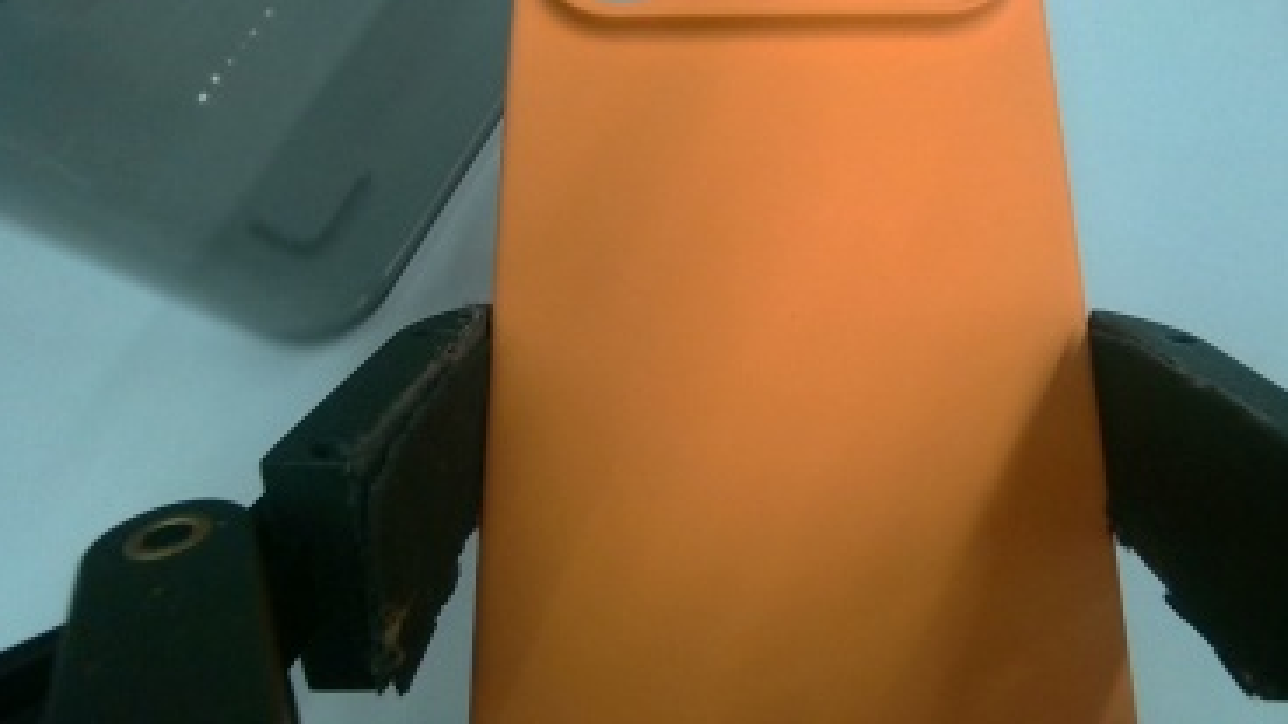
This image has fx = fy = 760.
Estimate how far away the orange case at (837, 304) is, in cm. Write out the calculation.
Real size ≈ 6.7 cm
Edge pixels: (498, 304), (1083, 304)
Apparent size = 1083 − 498 = 585 px
Depth = focal length × real size ÷ apparent size = 760 × 6.7 ÷ 585 = 8.7 cm
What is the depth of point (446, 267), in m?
0.169
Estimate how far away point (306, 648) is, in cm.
6.4
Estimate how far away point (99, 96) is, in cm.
17.7
